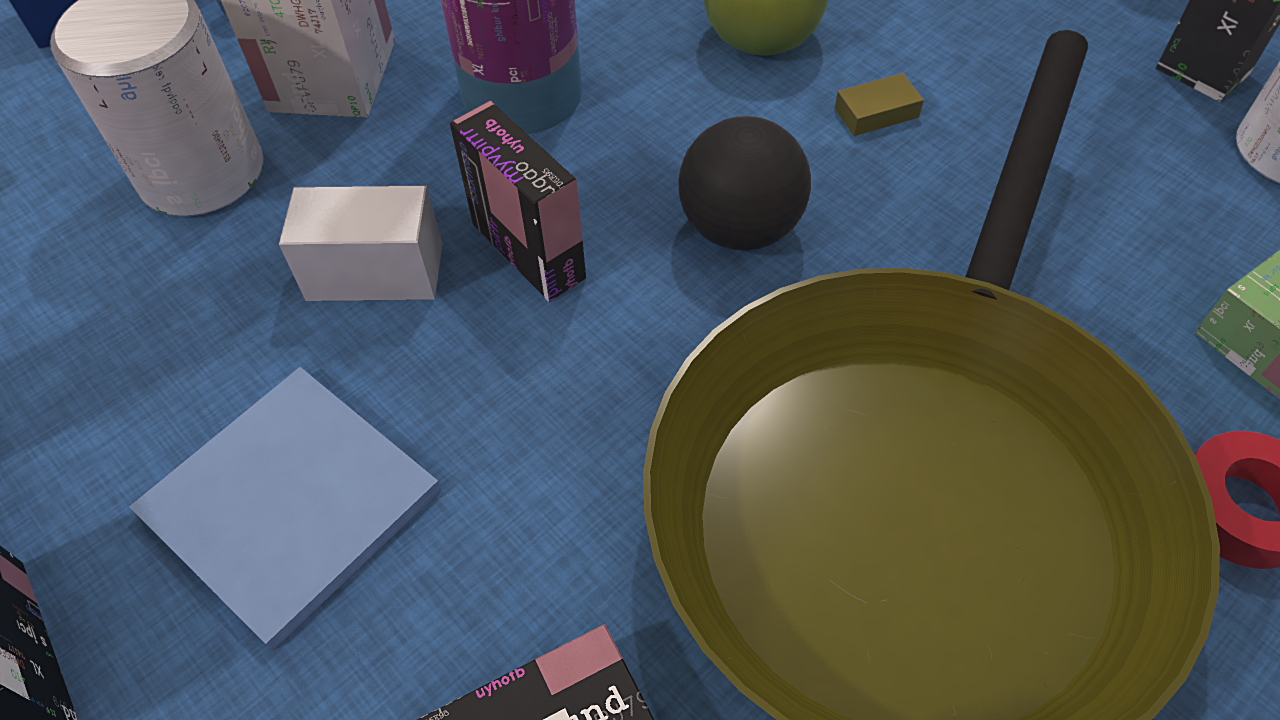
In this picture, how far from the camera is the box located at (362,243)?
51.3 cm

the depth at the ball located at (744,183)?
51.3 cm

Distance between the box located at (362,243) and the block located at (878,104) please
31.5 cm

What is the distance between the camera and the pan located at (933,491)?
47.8 cm

What's farther from the viewpoint: the surface at (518,444) or the block located at (878,104)?
the block located at (878,104)

The surface at (324,175) or the surface at (706,420): which one is nearer the camera?
the surface at (706,420)

